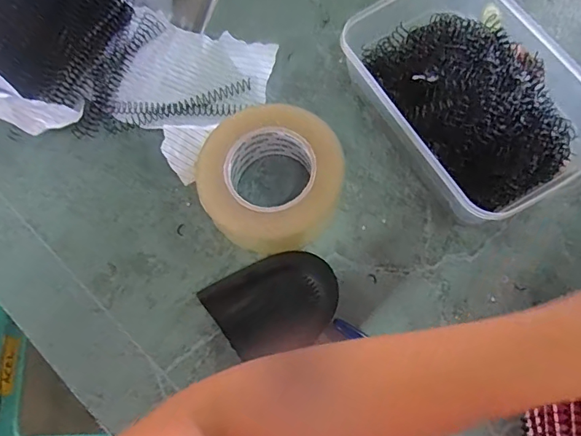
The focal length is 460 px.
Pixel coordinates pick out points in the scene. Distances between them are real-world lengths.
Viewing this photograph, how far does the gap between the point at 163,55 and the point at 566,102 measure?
0.42 meters

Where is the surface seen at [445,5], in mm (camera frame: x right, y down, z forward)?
(168, -230, 501)

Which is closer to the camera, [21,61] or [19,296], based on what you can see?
[19,296]

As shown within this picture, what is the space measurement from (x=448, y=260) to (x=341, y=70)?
0.23m

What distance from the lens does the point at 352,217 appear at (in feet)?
1.46

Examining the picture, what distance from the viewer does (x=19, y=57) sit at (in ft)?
1.60

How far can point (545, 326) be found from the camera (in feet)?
0.61

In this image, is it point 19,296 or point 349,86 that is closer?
point 19,296

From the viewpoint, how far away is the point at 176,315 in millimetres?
423

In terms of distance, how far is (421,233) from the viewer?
434mm

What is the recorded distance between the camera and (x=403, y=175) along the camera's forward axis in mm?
456

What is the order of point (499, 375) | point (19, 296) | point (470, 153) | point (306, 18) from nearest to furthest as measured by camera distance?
point (499, 375), point (470, 153), point (19, 296), point (306, 18)

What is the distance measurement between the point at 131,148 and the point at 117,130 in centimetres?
3.0

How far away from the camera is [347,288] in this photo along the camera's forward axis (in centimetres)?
42.1

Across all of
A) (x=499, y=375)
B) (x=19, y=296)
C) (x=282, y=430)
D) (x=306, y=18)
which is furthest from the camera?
(x=306, y=18)

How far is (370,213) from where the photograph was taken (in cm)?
44.7

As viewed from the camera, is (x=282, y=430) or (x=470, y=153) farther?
(x=470, y=153)

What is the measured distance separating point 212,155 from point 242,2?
0.806ft

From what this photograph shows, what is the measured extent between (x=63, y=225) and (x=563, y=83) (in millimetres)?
499

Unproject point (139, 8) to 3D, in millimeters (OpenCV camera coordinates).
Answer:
(-180, -250, 552)

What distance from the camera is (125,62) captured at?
0.53 m

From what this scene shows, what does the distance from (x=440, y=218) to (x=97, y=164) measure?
35.0 centimetres

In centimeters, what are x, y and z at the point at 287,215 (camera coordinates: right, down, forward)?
(-0.3, -0.2, 39.6)
